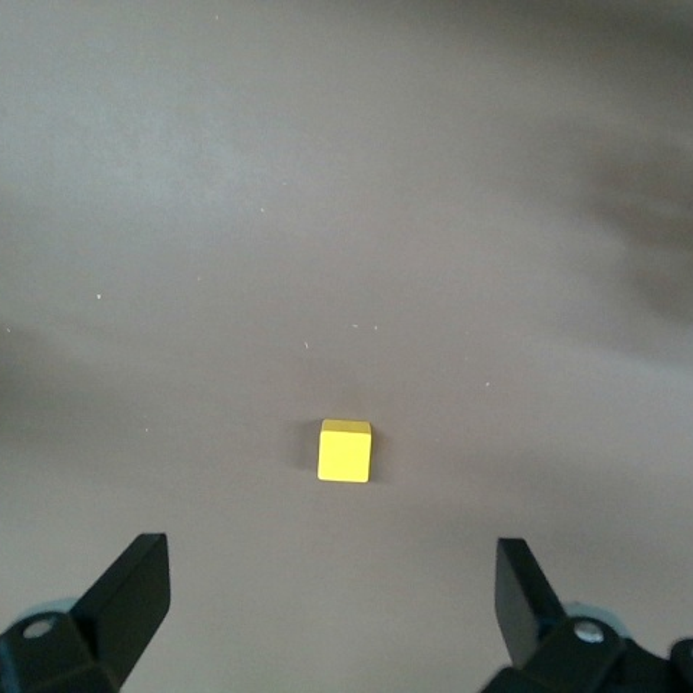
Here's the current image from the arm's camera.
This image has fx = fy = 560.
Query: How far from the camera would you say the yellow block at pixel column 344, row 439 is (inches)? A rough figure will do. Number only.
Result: 22
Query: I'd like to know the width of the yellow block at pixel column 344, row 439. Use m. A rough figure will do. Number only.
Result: 0.05
